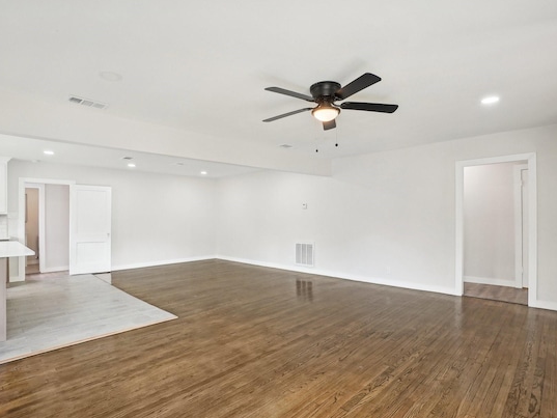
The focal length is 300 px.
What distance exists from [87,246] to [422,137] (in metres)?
7.77

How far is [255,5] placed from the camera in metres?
1.90

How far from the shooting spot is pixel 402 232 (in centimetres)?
588

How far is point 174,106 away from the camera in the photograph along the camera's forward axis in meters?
3.61

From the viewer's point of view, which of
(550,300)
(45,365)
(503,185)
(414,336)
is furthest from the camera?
(503,185)

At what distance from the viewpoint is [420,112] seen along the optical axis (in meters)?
3.87

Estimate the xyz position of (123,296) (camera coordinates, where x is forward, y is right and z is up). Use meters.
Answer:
(5.25, -2.73, -1.54)

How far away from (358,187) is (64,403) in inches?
228

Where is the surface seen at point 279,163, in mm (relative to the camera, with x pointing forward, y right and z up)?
(5822, 20, 880)

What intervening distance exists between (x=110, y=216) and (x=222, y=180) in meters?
3.50

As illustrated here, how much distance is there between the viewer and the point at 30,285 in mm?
6008

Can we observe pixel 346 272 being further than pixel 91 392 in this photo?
Yes

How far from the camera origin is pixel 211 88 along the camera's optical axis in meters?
3.13

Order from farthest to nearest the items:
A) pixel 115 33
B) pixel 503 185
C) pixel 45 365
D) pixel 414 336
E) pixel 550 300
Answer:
pixel 503 185
pixel 550 300
pixel 414 336
pixel 45 365
pixel 115 33

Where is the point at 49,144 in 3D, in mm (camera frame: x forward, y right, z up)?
(5038, -3863, 1081)

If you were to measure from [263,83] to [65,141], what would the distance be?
249 centimetres

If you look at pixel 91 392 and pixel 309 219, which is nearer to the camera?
pixel 91 392

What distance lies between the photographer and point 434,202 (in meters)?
5.52

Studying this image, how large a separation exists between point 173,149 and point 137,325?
8.15 feet

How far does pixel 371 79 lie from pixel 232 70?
1224 mm

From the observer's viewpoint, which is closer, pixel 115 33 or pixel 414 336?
pixel 115 33

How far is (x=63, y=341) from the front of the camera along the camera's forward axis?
3322 millimetres

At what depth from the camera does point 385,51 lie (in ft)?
8.01
